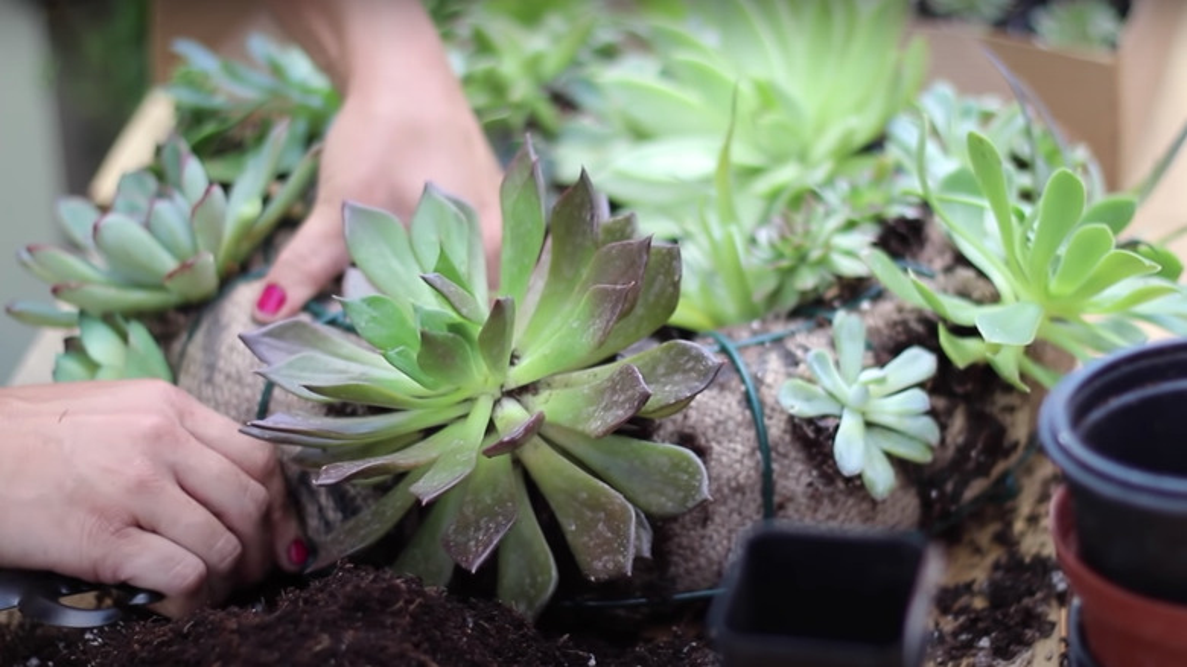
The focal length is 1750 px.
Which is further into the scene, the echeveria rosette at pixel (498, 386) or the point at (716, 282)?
the point at (716, 282)

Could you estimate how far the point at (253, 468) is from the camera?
roughly 635mm

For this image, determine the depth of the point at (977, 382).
roughly 674mm

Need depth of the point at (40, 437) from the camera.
roughly 604mm

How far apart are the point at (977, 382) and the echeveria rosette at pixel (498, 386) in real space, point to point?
roughly 192mm

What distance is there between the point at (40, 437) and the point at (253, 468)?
roughly 76mm

